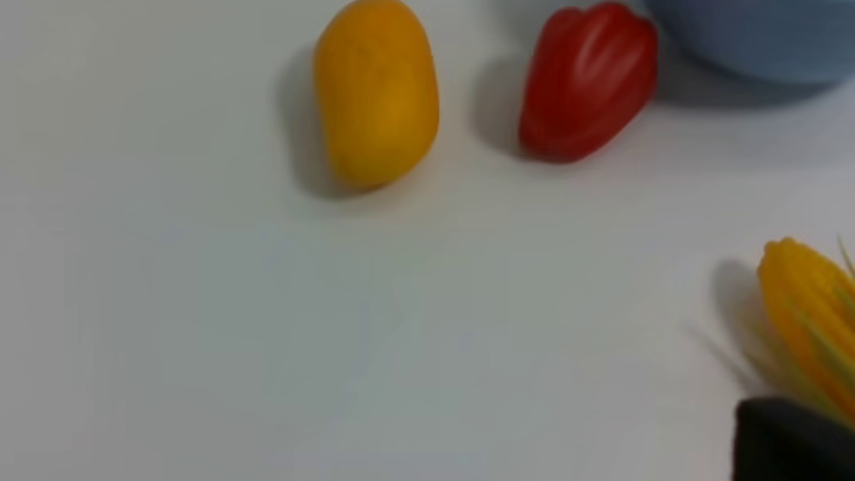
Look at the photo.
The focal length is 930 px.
[request] how much further does the gripper need to advance to be level with the mango at <371, 57>
[reply] I'd say 30 centimeters.
[request] From the wrist camera view, how far is the bowl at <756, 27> from the fingertips?
[reply] It's 35 centimeters.
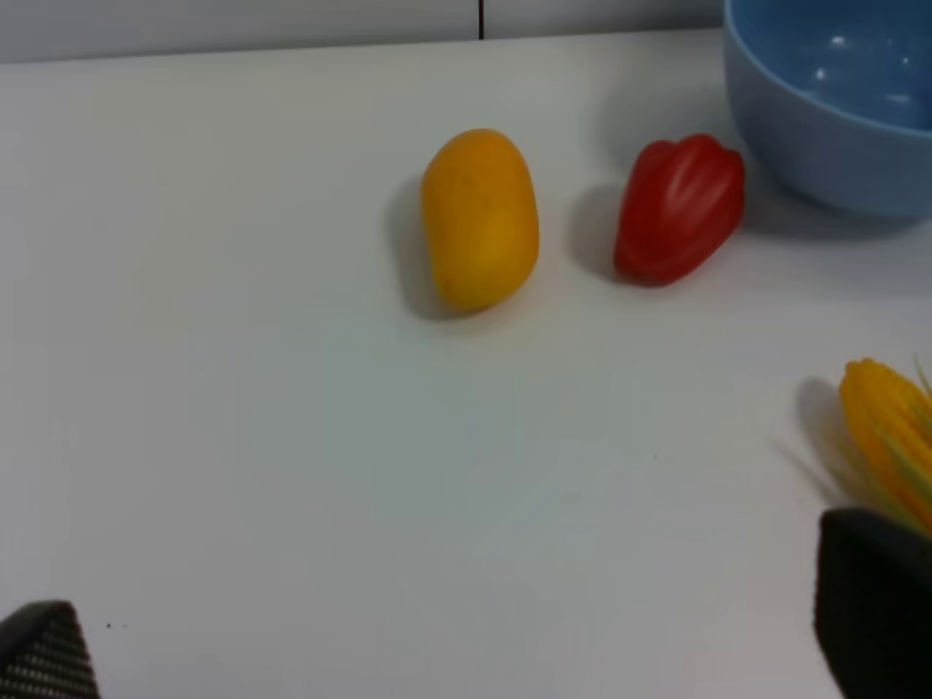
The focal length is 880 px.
[request] how much further does the gripper need to advance to be level with the mango
[reply] I'd say 30 centimeters.
